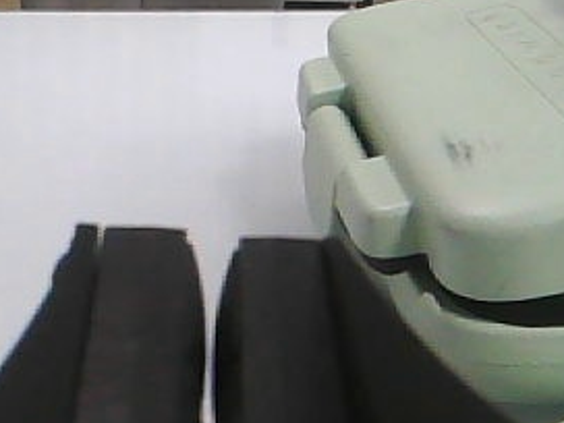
Operator: Length of the straight line joining the surface at (403, 154) and the surface at (73, 386), in m?
Robot: 0.335 metres
Operator: Between the surface at (262, 113) and the surface at (469, 173), which is nearer the lens?
Robot: The surface at (469, 173)
Operator: Is the surface at (73, 386) farther from the camera than the surface at (392, 160)? Reply YES or NO.
Robot: NO
Operator: Estimate the distance from the camera to the surface at (540, 262). (Unit: m)
Robot: 0.361 metres
Operator: In terms of depth, which comes first from the camera: the surface at (403, 154) or the surface at (461, 411)?
Robot: The surface at (461, 411)
Operator: Measure the straight-line distance from the surface at (469, 173) to the surface at (262, 113). (Unit: m)
Robot: 0.326 metres
Operator: Taking depth into account, what's the distance between the surface at (461, 411) and the surface at (392, 160), in m?
Robot: 0.339 metres
